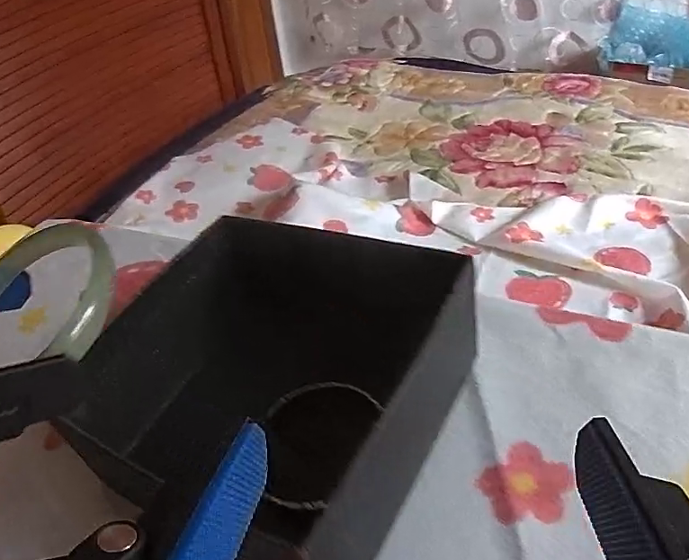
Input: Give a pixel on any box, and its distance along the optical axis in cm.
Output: [425, 349], 17.1 cm
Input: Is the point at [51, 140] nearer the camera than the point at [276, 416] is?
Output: No
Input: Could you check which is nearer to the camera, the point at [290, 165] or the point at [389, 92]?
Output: The point at [290, 165]
